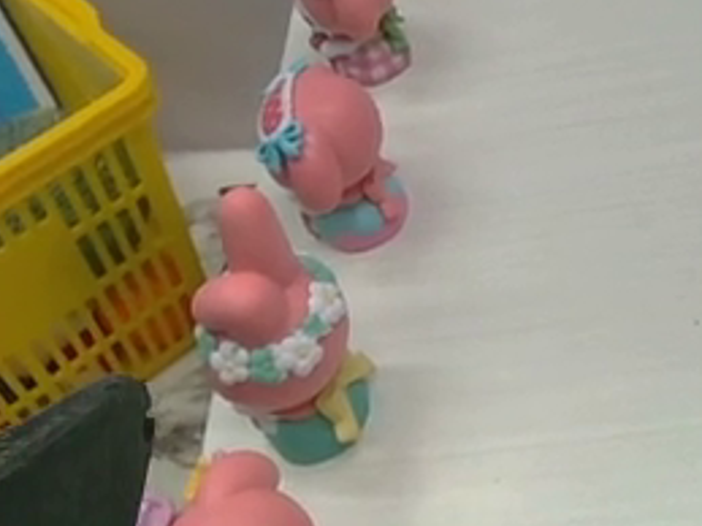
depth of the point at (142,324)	792 mm
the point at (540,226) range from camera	344 mm
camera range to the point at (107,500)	137 mm
